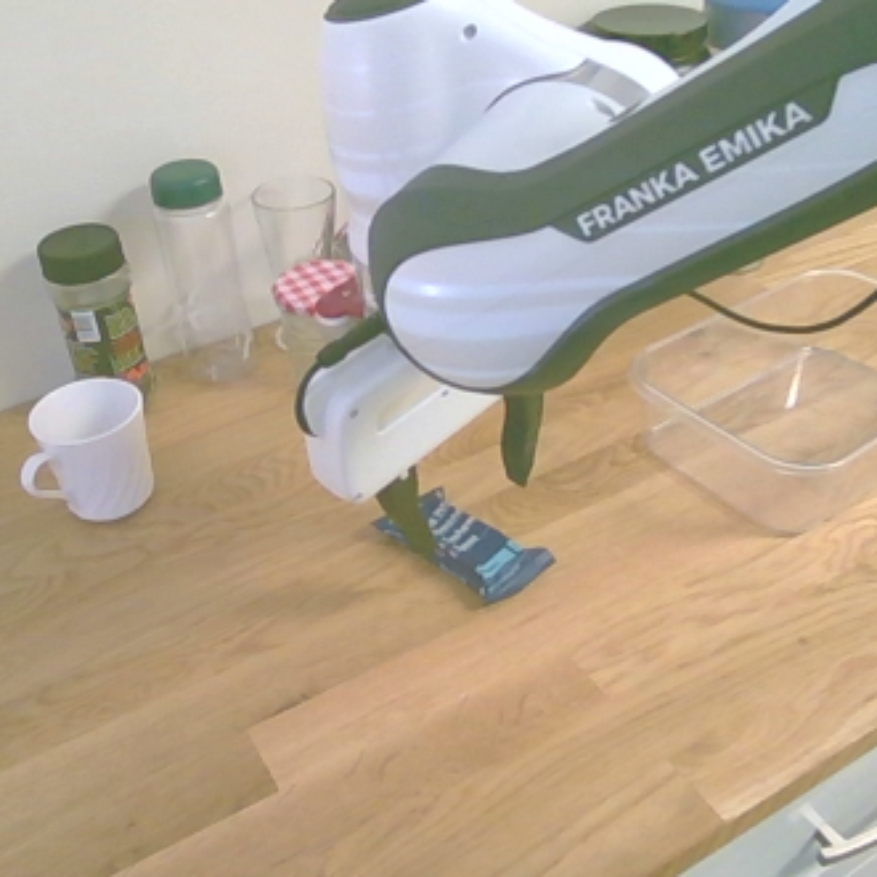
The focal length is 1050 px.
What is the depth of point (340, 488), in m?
0.566
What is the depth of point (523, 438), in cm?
67.3
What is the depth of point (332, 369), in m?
0.535
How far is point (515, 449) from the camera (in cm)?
68.5
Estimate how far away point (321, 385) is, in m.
0.537
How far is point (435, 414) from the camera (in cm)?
58.8
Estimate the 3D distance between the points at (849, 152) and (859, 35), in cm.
3.3
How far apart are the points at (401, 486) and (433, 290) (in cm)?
23.7
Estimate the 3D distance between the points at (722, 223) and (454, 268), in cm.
9.5
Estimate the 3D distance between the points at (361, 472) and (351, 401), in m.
0.049
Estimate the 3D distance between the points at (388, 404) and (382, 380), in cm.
1.9
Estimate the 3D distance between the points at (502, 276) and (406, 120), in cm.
12.3
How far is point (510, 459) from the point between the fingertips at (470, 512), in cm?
4.5
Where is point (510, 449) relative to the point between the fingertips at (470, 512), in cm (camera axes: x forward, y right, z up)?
-0.1, 2.6, 4.2
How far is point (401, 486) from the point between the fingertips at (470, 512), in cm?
9.7
